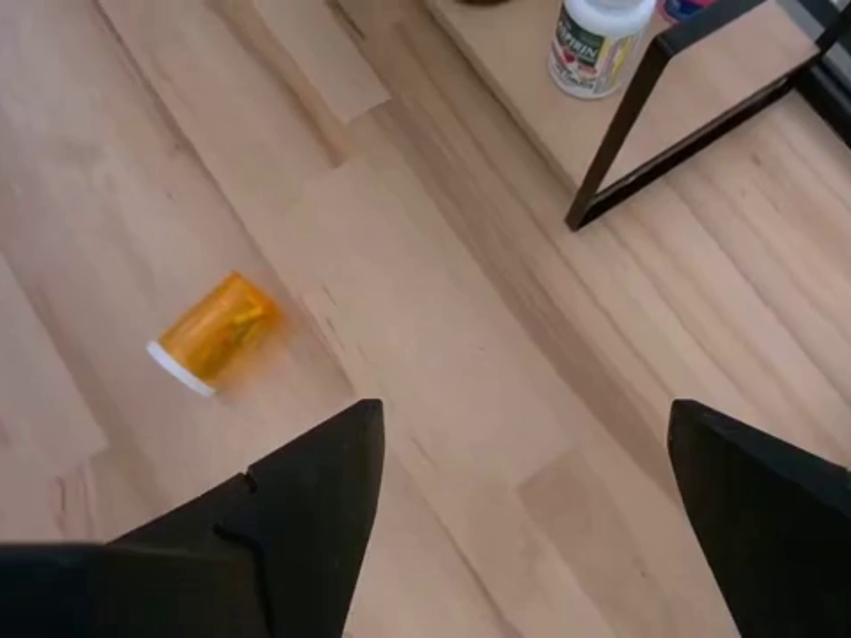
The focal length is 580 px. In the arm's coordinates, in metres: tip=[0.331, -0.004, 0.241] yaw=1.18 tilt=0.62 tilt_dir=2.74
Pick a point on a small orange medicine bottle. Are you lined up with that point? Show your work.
Small orange medicine bottle: at (222, 326)
Spot straight below the gripper: (495, 461)
Gap right in the picture ≈ -0.159 m
Gap up in the picture ≈ 0.075 m
Picture right, in the arm's axes = (cos(yaw), sin(yaw)) = (cos(1.18), sin(1.18)) = (0.381, 0.925)
Picture up, in the arm's axes = (-sin(yaw), cos(yaw)) = (-0.925, 0.381)
Move = gap right × picture right + gap up × picture up = -0.159 × (0.381, 0.925) + 0.075 × (-0.925, 0.381) = (-0.130, -0.119) m
Goal = tip + move = (0.331, -0.004) + (-0.130, -0.119) = (0.201, -0.123) m
Length of the move = √((-0.130)² + (-0.119)²) = 0.176 m
Lined up (within 0.02 m)? 0.176 ≥ 0.02, so no
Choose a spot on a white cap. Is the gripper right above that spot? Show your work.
White cap: at (162, 357)
Spot straight below the gripper: (495, 461)
Gap right in the picture ≈ -0.185 m
Gap up in the picture ≈ 0.055 m
Picture right, in the arm's axes = (cos(yaw), sin(yaw)) = (cos(1.18), sin(1.18)) = (0.381, 0.925)
Picture up, in the arm's axes = (-sin(yaw), cos(yaw)) = (-0.925, 0.381)
Move = gap right × picture right + gap up × picture up = -0.185 × (0.381, 0.925) + 0.055 × (-0.925, 0.381) = (-0.121, -0.150) m
Goal = tip + move = (0.331, -0.004) + (-0.121, -0.150) = (0.210, -0.154) m
Length of the move = √((-0.121)² + (-0.150)²) = 0.193 m
Lined up (within 0.02 m)? 0.193 ≥ 0.02, so no
